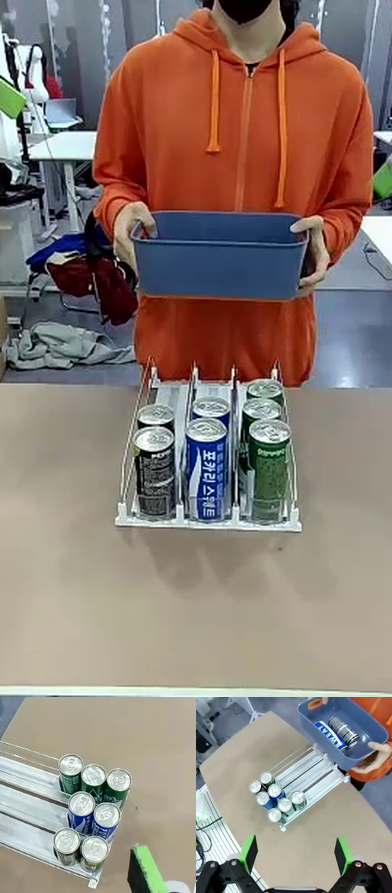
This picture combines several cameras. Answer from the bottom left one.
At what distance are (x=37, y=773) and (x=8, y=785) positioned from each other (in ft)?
0.267

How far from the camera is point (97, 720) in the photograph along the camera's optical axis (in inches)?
33.26

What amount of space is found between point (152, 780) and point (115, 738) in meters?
0.157

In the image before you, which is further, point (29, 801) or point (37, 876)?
point (29, 801)

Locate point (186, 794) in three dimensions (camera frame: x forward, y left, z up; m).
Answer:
(0.765, -0.232, -0.001)

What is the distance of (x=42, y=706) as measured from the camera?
0.856 meters

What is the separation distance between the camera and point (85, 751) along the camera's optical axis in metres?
0.799

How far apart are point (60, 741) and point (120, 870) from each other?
38.0 cm

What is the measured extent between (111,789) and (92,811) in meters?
0.062

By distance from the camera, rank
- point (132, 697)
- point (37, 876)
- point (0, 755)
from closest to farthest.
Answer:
1. point (37, 876)
2. point (0, 755)
3. point (132, 697)

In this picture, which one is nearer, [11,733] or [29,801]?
[29,801]

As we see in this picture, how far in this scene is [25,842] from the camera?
675 mm

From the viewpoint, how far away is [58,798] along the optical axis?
72.8cm

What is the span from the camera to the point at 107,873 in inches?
26.30

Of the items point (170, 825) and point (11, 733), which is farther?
point (11, 733)

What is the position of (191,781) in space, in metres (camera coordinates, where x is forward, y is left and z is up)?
(0.782, -0.252, 0.031)

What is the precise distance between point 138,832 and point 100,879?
0.145m

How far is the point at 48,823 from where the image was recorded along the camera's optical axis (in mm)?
699

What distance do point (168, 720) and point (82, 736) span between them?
0.874 feet

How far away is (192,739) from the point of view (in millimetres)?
842

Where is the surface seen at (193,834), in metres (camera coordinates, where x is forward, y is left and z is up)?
(0.719, -0.237, -0.102)

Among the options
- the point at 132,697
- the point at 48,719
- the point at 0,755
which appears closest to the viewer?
the point at 0,755

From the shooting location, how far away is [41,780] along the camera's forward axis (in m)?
0.746
